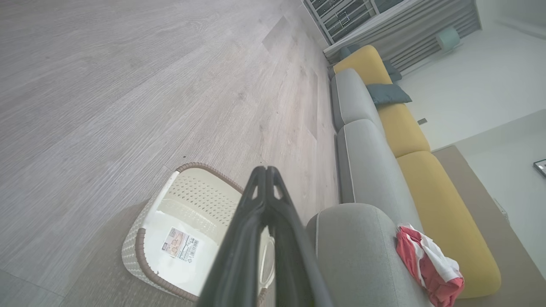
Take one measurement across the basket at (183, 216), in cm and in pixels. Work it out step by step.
Real size ~ 22.9 cm
Endpoints: (154, 286), (205, 165)
Size in pixels = sqrt((205 - 154)**2 + (286 - 165)**2) = 131 px
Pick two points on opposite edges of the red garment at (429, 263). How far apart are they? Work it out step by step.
Real size ~ 11.1 cm
Endpoints: (412, 276), (442, 254)
Size in pixels = sqrt((442 - 412)**2 + (276 - 254)**2) = 37 px
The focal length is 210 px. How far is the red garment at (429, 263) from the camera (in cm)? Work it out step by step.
Distance = focal length * real size / size in pixels = 210 * 11.1 / 37 = 63.0 cm
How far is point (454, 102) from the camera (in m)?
2.542
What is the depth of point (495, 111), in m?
2.116
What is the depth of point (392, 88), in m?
2.807
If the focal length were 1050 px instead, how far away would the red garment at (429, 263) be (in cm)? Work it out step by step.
Distance = focal length * real size / size in pixels = 1050 * 11.1 / 37 = 315.0 cm
